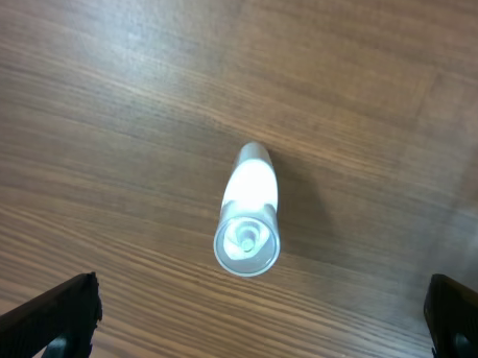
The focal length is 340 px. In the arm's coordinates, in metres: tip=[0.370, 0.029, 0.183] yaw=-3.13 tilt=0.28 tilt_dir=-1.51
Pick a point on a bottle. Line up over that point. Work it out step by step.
Bottle: pixel (246, 242)
Going straight down, the gripper lands at: (264, 220)
Gap right in the picture ~ -0.007 m
Gap up in the picture ~ -0.011 m
Picture right, in the arm's axes = (cos(yaw), sin(yaw)) = (cos(-3.13), sin(-3.13)) = (-1.000, -0.012)
Picture up, in the arm's axes = (-sin(yaw), cos(yaw)) = (0.012, -1.000)
Move = gap right * picture right + gap up * picture up = -0.007 * (-1.000, -0.012) + (-0.011) * (0.012, -1.000) = (0.007, 0.011) m
New position = tip + move = (0.370, 0.029) + (0.007, 0.011) = (0.377, 0.040) m
Length of the move = sqrt(0.007**2 + 0.011**2) = 0.013 m
Lined up before moving (within 0.02 m)? 0.013 < 0.02, so yes
